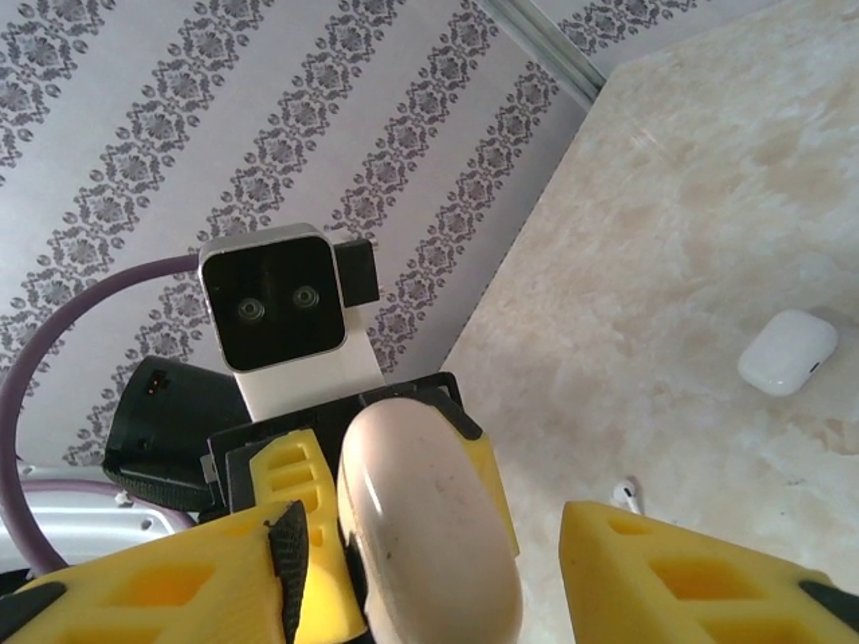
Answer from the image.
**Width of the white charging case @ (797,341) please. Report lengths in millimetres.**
The true width of the white charging case @ (797,341) is 40 millimetres.

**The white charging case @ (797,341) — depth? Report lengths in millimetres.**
The z-distance from the camera to the white charging case @ (797,341) is 348 millimetres.

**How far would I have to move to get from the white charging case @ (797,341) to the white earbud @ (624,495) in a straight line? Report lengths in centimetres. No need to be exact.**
In the real scene, the white charging case @ (797,341) and the white earbud @ (624,495) are separated by 16 centimetres, point to point.

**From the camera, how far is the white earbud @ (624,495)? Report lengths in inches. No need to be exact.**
The white earbud @ (624,495) appears at a camera distance of 16 inches.

